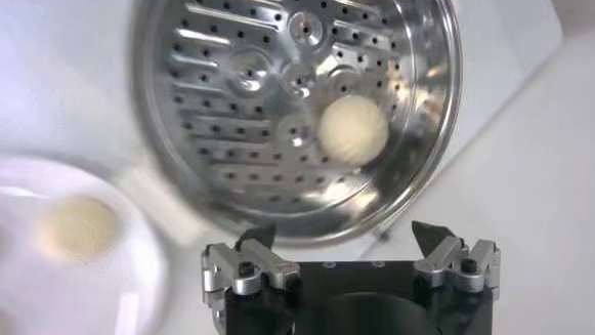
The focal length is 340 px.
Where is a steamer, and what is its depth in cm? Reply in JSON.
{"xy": [185, 91], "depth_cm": 30.8}
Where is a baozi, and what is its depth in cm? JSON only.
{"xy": [353, 128], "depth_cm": 32.5}
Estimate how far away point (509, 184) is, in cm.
57.4
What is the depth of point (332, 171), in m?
0.376
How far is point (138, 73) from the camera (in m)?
0.264
